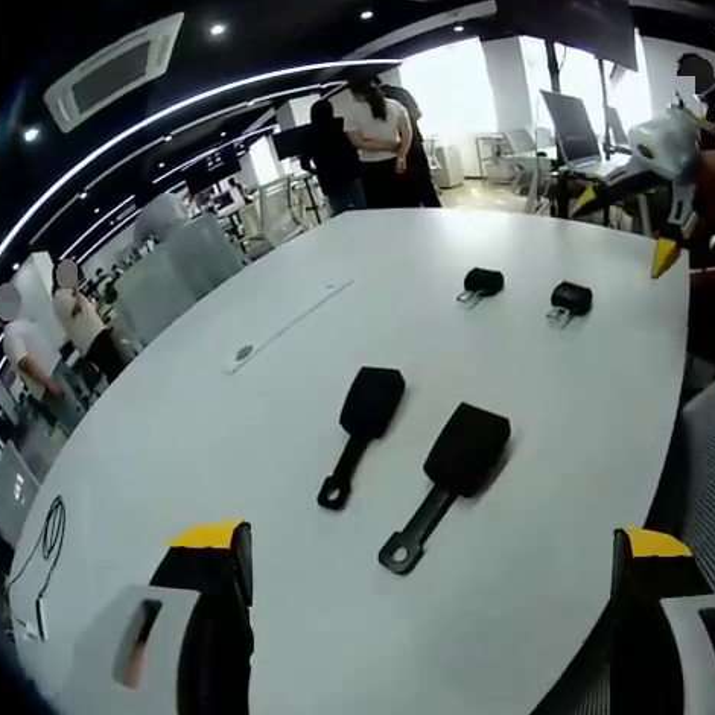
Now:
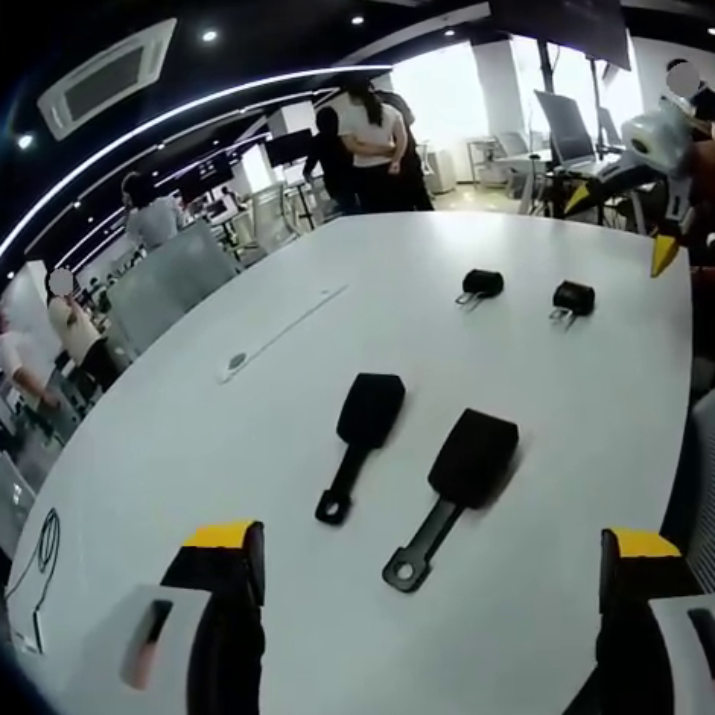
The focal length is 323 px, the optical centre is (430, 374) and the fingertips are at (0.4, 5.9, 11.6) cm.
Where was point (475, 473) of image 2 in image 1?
[468, 463]
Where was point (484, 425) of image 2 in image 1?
[478, 418]
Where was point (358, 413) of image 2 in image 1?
[360, 404]
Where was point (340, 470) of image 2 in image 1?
[341, 459]
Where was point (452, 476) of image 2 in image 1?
[446, 466]
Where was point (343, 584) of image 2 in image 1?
[340, 567]
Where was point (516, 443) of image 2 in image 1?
[508, 437]
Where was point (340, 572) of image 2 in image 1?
[338, 555]
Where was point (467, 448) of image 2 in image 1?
[463, 441]
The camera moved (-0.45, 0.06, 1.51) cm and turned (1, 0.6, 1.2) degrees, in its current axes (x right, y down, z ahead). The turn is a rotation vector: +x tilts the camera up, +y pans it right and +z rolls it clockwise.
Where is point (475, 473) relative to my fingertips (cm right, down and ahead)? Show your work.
In image 1: (468, 463)
Lens distortion: small
Corrected for the turn = (468, 463) rotated by (-1, -0.6, -1.2) degrees = (467, 468)
Disparity in x = 467 - 475 = -8 px, too small to triangulate
Depth by eye ~ 22.6 cm
Right of the camera ~ 3.3 cm
Down from the camera ~ 7.2 cm
From the fingertips = (right, down, depth) - fingertips = (3.3, 7.2, 22.6) - (0.4, 5.9, 11.6) = (2.9, 1.3, 11.0) cm
Between the fingers? no
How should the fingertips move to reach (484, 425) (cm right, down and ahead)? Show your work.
In image 1: (478, 418)
Lens distortion: small
Corrected for the turn = (478, 418) rotated by (-1, -0.6, -1.2) degrees = (476, 423)
Disparity in x = 476 - 484 = -8 px, too small to triangulate
Depth by eye ~ 24.9 cm
Right of the camera = (x - centre x) * depth / focal length = (484 - 430) * 24.9 / 323 = 4.2 cm
Down from the camera = (y - centre y) * depth / focal length = (425 - 374) * 24.9 / 323 = 3.9 cm
From the fingertips = (right, down, depth) - fingertips = (4.2, 3.9, 24.9) - (0.4, 5.9, 11.6) = (3.8, -2.0, 13.3) cm
Between the fingers? no
